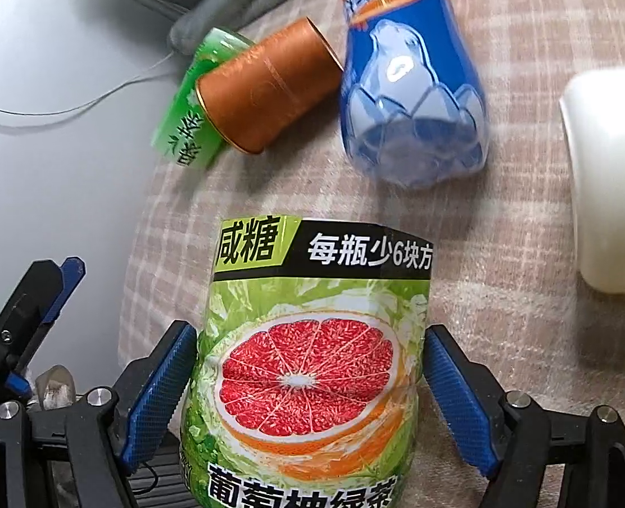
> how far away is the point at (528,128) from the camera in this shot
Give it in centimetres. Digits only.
12.8
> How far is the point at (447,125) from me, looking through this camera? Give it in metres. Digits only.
0.106
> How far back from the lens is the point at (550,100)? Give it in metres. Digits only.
0.121
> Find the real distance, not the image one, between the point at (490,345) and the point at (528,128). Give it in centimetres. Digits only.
9.7
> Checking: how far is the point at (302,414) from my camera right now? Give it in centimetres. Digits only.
7.1
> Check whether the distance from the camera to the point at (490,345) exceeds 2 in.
Yes.
